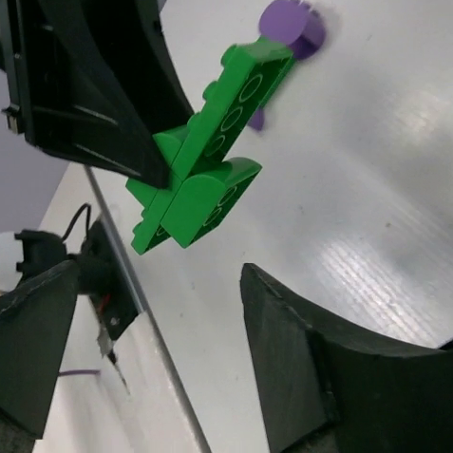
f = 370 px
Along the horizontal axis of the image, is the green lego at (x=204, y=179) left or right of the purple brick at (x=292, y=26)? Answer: left
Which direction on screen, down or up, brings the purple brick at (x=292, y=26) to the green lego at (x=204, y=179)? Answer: down
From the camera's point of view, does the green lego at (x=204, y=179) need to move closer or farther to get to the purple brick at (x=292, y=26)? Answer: farther
